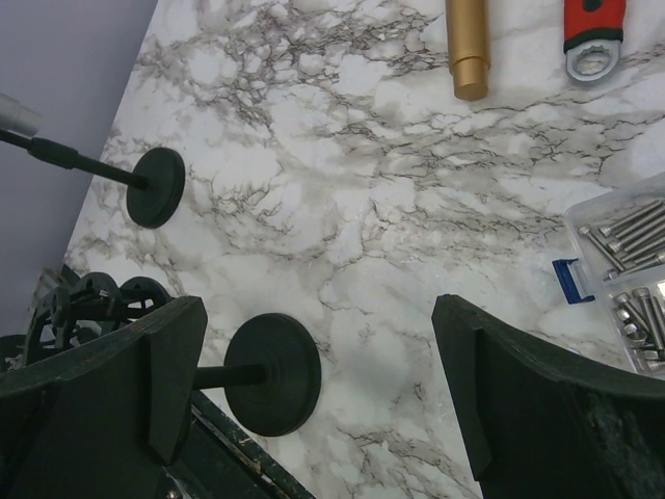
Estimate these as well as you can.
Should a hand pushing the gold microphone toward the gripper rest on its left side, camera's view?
no
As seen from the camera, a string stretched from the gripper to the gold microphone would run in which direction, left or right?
right
